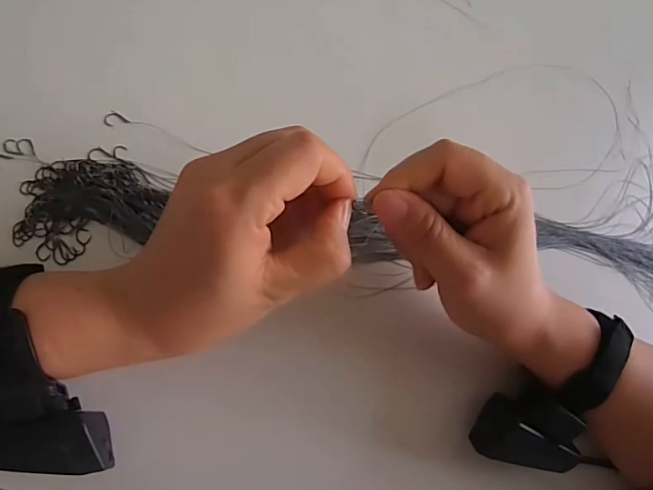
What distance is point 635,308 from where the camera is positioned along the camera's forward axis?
0.335 m

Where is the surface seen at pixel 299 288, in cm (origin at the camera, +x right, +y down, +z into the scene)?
(-1.1, 1.7, 20.4)

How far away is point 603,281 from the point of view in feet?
1.084

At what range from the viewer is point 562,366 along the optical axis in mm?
245

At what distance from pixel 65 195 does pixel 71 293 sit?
3.30 inches

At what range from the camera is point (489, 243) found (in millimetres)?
223

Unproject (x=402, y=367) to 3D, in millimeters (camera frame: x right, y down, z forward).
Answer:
(43, 70, 282)

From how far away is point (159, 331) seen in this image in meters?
0.193

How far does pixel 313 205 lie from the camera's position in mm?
226

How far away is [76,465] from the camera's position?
0.632 ft

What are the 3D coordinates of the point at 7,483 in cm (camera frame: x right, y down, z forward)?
(-16.2, 13.9, 21.6)

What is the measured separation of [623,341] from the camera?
0.243 m

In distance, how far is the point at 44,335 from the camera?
184 millimetres
